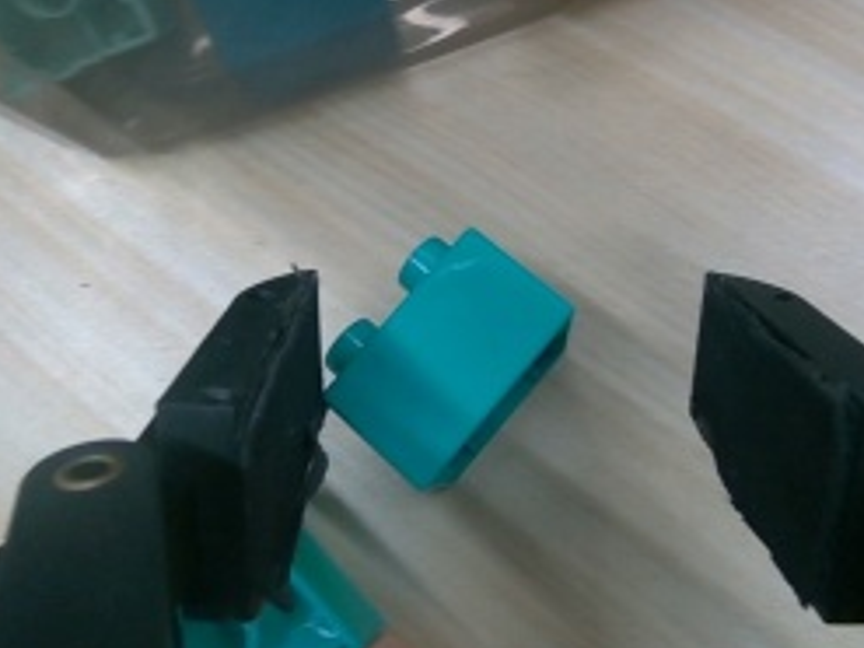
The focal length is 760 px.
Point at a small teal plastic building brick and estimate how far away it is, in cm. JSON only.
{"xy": [463, 359], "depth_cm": 9.6}
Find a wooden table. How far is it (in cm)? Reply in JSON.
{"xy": [792, 103], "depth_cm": 13.8}
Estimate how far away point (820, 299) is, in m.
0.129
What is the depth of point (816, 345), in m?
0.076
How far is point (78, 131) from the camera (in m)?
0.129
